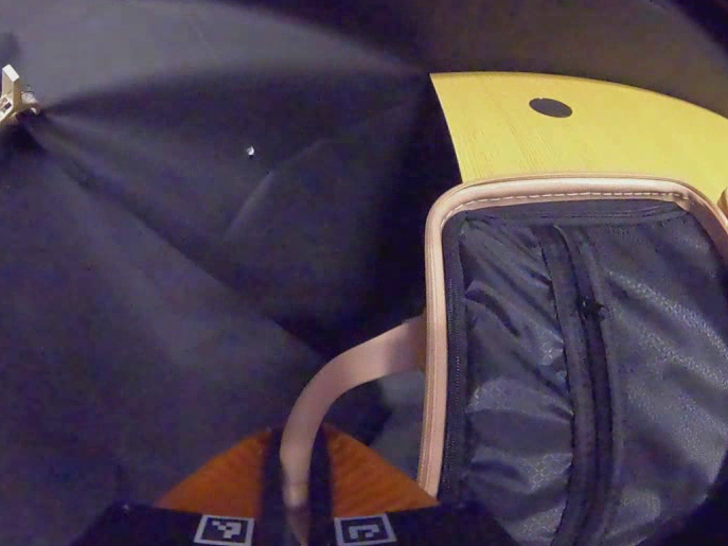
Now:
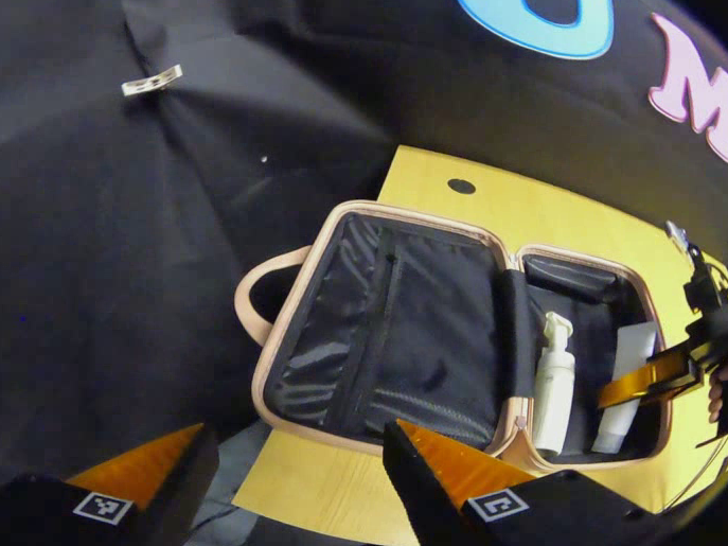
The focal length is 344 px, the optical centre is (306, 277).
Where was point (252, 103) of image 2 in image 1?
[191, 76]
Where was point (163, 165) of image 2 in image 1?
[92, 220]
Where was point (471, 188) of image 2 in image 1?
[563, 107]
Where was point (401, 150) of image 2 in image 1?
[437, 79]
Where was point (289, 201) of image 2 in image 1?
[313, 193]
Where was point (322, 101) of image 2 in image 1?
[296, 41]
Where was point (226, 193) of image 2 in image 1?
[216, 220]
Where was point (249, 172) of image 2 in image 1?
[237, 176]
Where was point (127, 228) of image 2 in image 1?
[84, 335]
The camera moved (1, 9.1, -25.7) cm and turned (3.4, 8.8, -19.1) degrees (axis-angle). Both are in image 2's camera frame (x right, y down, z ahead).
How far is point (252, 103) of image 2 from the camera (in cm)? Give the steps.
Match in image 1: (191, 76)
Lens distortion: too large to triangulate
Depth by eye ≈ 58.5 cm
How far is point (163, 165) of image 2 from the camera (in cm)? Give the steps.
Match in image 1: (92, 220)
Lens distortion: too large to triangulate
Depth by eye ≈ 53.7 cm
